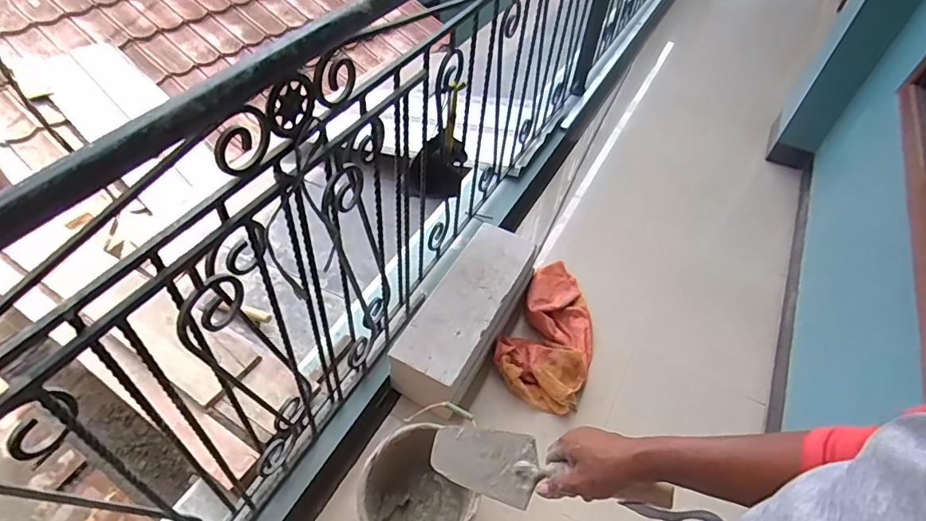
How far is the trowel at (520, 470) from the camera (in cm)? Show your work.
Edge pixels: (441, 427), (669, 507)
Real span: about 30.2 cm
Apparent span = sqrt((669 - 441)^2 + (507 - 427)^2) = 242 px
Focal length: about 510 px
Depth = focal length * real span / apparent span = 510 * 30.2 / 242 = 63.6 cm
